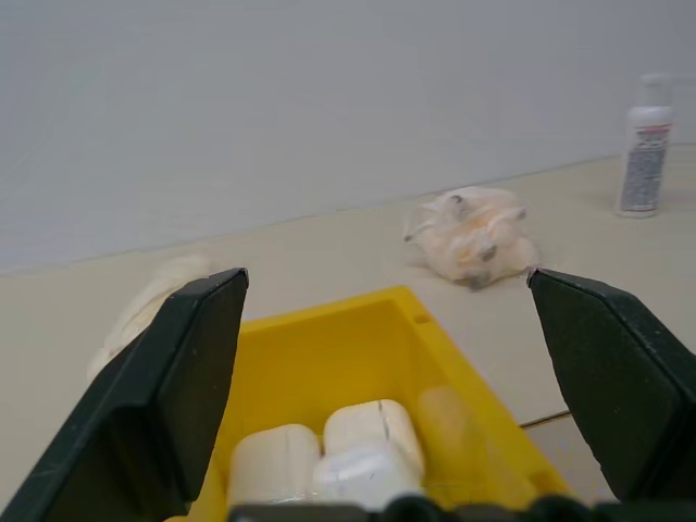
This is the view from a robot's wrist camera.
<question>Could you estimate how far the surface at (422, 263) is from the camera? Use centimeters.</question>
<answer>39.0</answer>
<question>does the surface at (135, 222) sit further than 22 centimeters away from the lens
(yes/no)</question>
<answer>yes</answer>
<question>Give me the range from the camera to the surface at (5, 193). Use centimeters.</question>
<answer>45.2</answer>
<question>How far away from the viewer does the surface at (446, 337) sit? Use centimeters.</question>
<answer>17.0</answer>
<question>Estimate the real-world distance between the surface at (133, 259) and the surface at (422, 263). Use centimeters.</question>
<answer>32.8</answer>
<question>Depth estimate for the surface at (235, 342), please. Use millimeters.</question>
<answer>94</answer>
